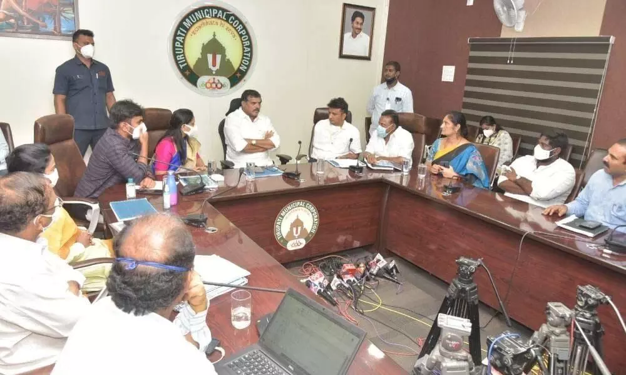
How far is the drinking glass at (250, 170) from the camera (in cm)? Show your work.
Edge pixels: (250, 162), (250, 180)
True size: about 12.9 cm
Apparent size = 180 - 162 = 18 px
Focal length: about 410 px
Distance = focal length * true size / apparent size = 410 * 12.9 / 18 = 293.8 cm
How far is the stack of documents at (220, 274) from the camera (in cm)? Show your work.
Edge pixels: (197, 272), (250, 273)
True size: about 20.1 cm
Apparent size = sqrt((250 - 197)^2 + (273 - 272)^2) = 53 px
Distance = focal length * true size / apparent size = 410 * 20.1 / 53 = 155.5 cm
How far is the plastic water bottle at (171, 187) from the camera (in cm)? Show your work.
Edge pixels: (169, 170), (170, 207)
True size: about 20.2 cm
Apparent size = sqrt((170 - 169)^2 + (207 - 170)^2) = 37 px
Distance = focal length * true size / apparent size = 410 * 20.2 / 37 = 223.8 cm
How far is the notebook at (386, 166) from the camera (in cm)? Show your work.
Edge pixels: (366, 164), (402, 165)
True size: about 29.9 cm
Apparent size = sqrt((402 - 366)^2 + (165 - 164)^2) = 36 px
Distance = focal length * true size / apparent size = 410 * 29.9 / 36 = 340.5 cm
